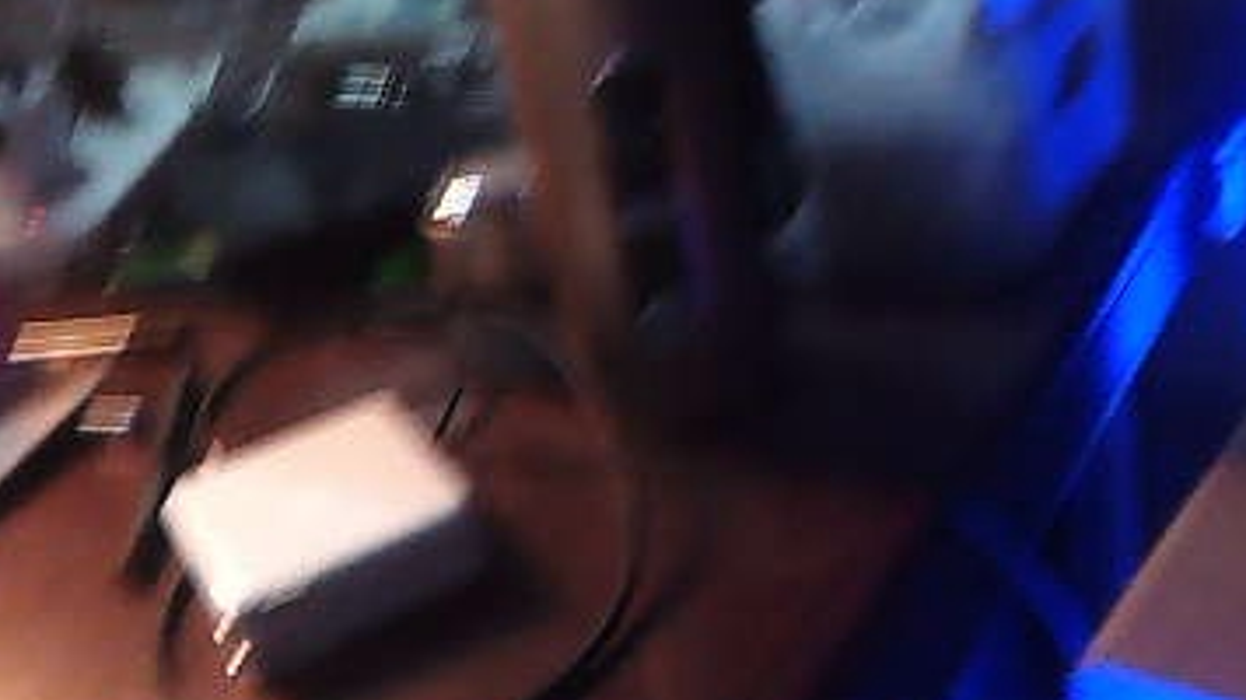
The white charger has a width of 3.3 in.
